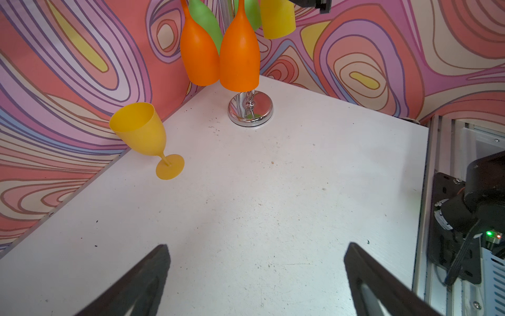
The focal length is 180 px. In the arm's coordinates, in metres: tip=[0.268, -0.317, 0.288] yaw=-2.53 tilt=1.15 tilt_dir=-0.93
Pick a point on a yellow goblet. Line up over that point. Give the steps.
Yellow goblet: at (141, 138)
Where the gripper would land: (262, 293)
Error right in the picture ≈ -0.220 m
Error up in the picture ≈ 0.219 m
Picture right, in the arm's axes = (cos(yaw), sin(yaw)) = (cos(-2.53), sin(-2.53)) = (-0.819, -0.574)
Picture up, in the arm's axes = (-sin(yaw), cos(yaw)) = (0.574, -0.819)
Move = error right · picture right + error up · picture up = -0.220 · (-0.819, -0.574) + 0.219 · (0.574, -0.819) = (0.306, -0.053) m
Target = tip + move = (0.268, -0.317) + (0.306, -0.053) = (0.574, -0.370) m
Distance to move = √(0.306² + (-0.053)²) = 0.311 m
Lined up to begin with (within 0.02 m)? 0.311 ≥ 0.02, so no
